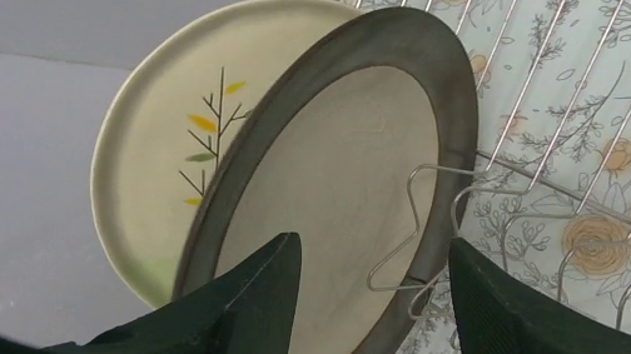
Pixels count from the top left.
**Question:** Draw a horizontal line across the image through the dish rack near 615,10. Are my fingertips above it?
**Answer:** No.

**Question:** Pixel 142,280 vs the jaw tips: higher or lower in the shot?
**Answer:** Pixel 142,280 is lower in the shot.

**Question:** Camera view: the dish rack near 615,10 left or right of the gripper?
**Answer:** Pretty sure it's right.

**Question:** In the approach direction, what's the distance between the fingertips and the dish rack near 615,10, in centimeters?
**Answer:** Still 18.0 cm.

